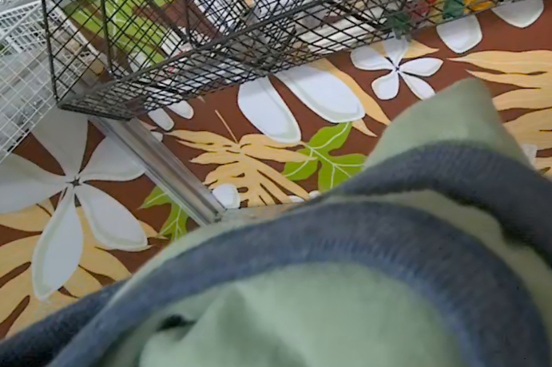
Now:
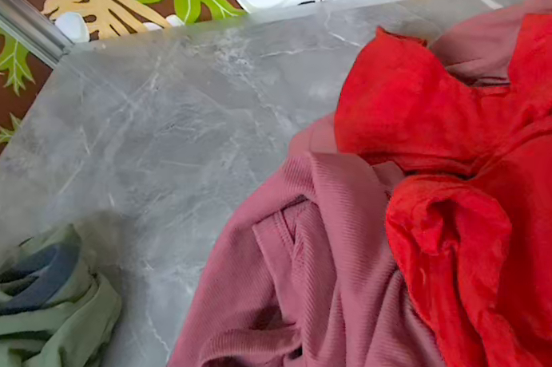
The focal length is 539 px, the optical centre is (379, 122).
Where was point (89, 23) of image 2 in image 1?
[242, 193]
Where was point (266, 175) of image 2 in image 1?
out of view
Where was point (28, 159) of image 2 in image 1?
hidden
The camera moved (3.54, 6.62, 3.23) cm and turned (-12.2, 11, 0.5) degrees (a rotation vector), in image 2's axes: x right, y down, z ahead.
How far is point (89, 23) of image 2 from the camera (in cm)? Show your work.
In image 1: (242, 193)
Lens distortion: small, but non-square pixels can throw off triangulation
Depth by eye ≈ 78.4 cm
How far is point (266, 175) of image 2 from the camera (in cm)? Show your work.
In image 1: out of view, so can't triangulate
Depth by eye ≈ 48.6 cm
